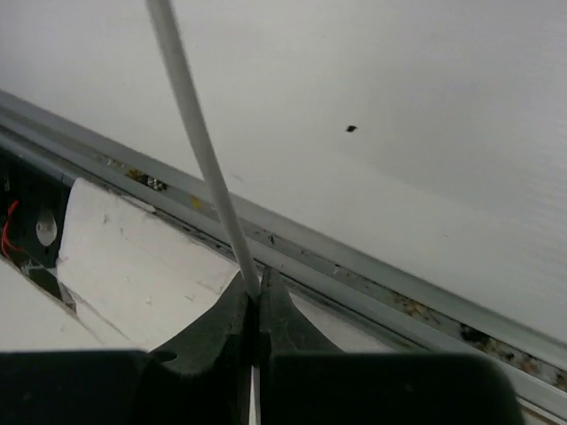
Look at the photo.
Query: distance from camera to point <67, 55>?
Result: About 12.5 inches
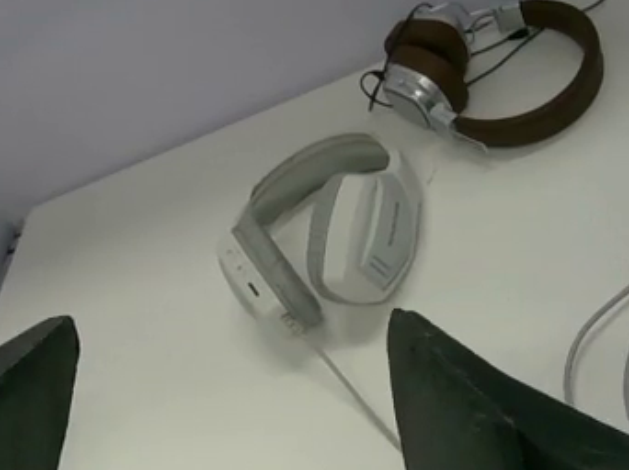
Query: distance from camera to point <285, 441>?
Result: About 23.0 inches
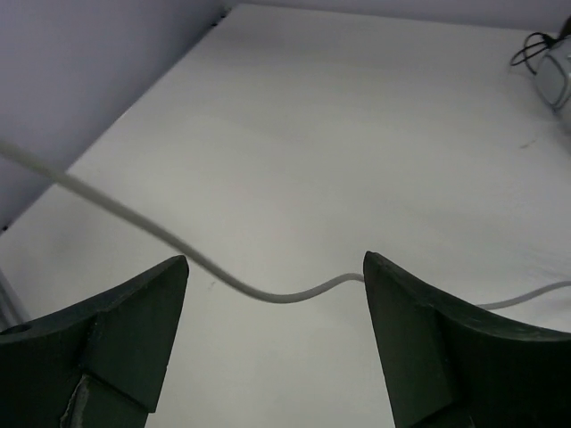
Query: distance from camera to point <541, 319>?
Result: About 11.4 inches
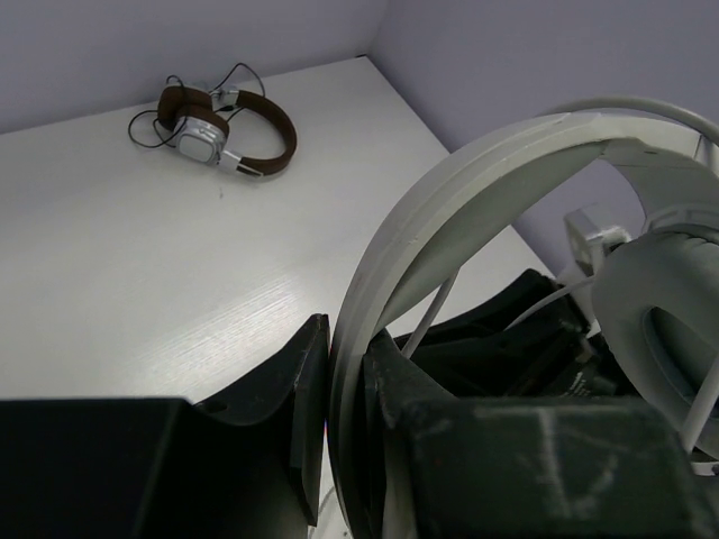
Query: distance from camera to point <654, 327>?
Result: About 6.6 inches
